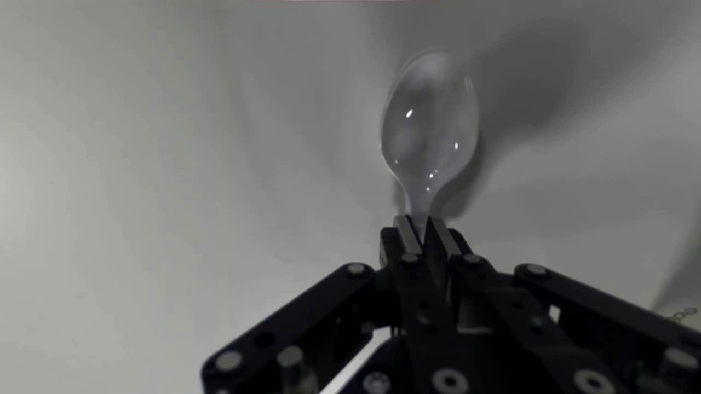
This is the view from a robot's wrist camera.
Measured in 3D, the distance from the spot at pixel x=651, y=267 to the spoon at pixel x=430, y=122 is 11.8cm.
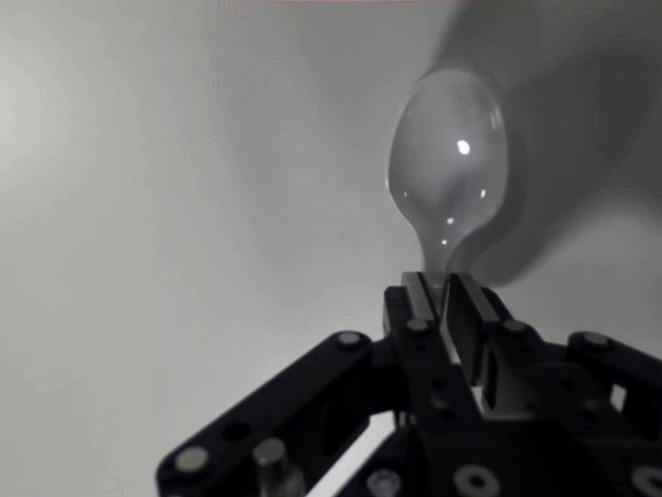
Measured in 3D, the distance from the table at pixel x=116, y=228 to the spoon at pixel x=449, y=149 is 16.3cm.
